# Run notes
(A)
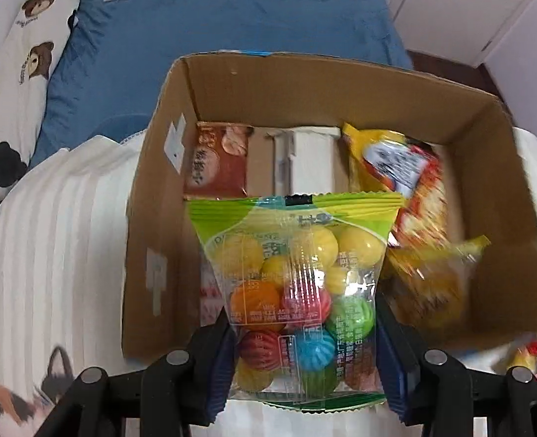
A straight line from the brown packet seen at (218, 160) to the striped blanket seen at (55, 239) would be 20.0 cm long.
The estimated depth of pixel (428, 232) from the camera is 26.8 cm.
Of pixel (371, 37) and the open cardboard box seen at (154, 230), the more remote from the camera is pixel (371, 37).
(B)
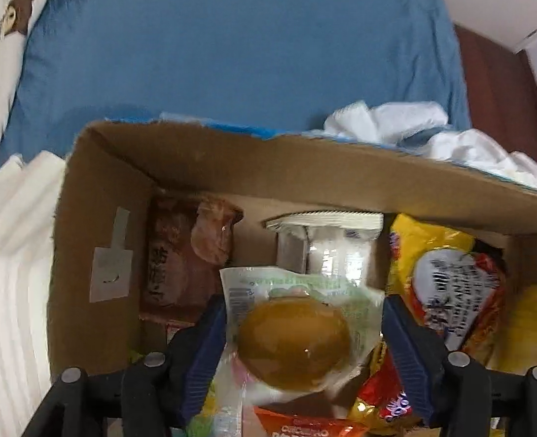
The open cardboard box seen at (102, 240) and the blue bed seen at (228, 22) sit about 63.1 cm from each other.
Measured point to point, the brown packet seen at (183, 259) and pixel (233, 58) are 52.7 cm apart.
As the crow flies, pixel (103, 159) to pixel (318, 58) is 58.8 cm.
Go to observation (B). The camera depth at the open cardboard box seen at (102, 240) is 13.7 cm.
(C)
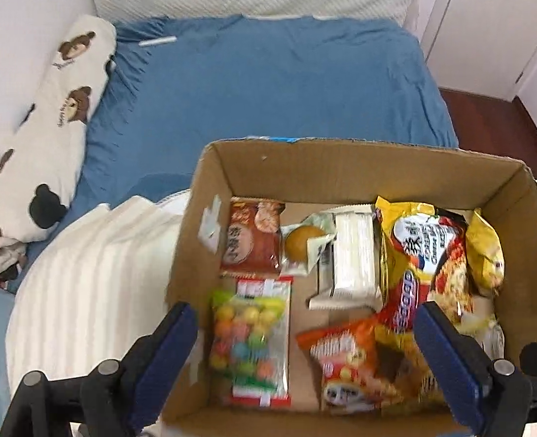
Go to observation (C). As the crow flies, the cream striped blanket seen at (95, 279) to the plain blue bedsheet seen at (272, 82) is 82.4 cm.
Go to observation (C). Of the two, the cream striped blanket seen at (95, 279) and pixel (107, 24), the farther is pixel (107, 24).
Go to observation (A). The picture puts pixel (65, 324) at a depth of 24.4 cm.
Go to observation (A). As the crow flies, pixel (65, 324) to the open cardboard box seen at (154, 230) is 15.3 cm.
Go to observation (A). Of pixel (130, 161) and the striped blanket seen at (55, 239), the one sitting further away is pixel (130, 161).
